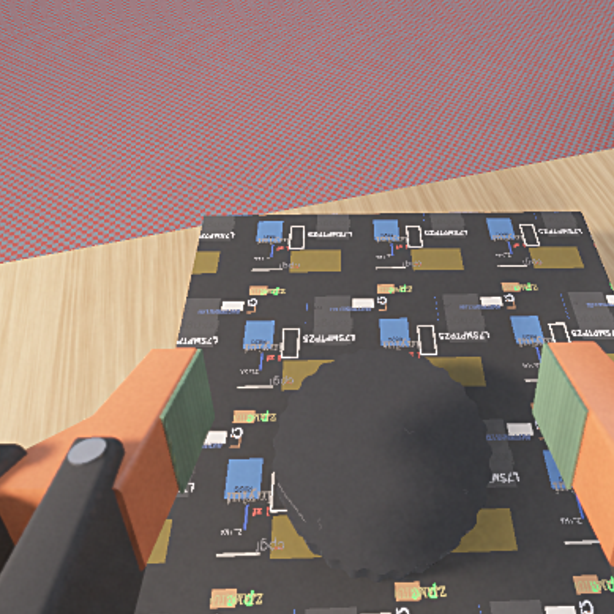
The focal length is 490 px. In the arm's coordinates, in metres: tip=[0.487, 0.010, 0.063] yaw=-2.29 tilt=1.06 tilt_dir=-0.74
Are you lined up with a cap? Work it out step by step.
Cap: at (381, 463)
Where the gripper would land if lowered vertically: (366, 449)
Gap right in the picture ≈ 0.003 m
Gap up in the picture ≈ -0.004 m
Picture right, in the arm's axes = (cos(yaw), sin(yaw)) = (cos(-2.29), sin(-2.29)) = (-0.659, -0.752)
Picture up, in the arm's axes = (-sin(yaw), cos(yaw)) = (0.752, -0.659)
Move = gap right × picture right + gap up × picture up = 0.003 × (-0.659, -0.752) + (-0.004) × (0.752, -0.659) = (-0.005, 0.000) m
New position = tip + move = (0.487, 0.010) + (-0.005, 0.000) = (0.482, 0.010) m
Distance to move = √((-0.005)² + 0.000²) = 0.005 m
Lined up (within 0.02 m)? 0.005 < 0.02, so yes
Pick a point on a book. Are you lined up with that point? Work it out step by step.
Book: at (439, 311)
Where the gripper would land if lowered vertically: (366, 449)
Gap right in the picture ≈ 0.029 m
Gap up in the picture ≈ 0.059 m
Picture right, in the arm's axes = (cos(yaw), sin(yaw)) = (cos(-2.29), sin(-2.29)) = (-0.659, -0.752)
Picture up, in the arm's axes = (-sin(yaw), cos(yaw)) = (0.752, -0.659)
Move = gap right × picture right + gap up × picture up = 0.029 × (-0.659, -0.752) + 0.059 × (0.752, -0.659) = (0.025, -0.061) m
New position = tip + move = (0.487, 0.010) + (0.025, -0.061) = (0.512, -0.051) m
Distance to move = √(0.025² + (-0.061)²) = 0.066 m
Lined up (within 0.02 m)? 0.066 ≥ 0.02, so no
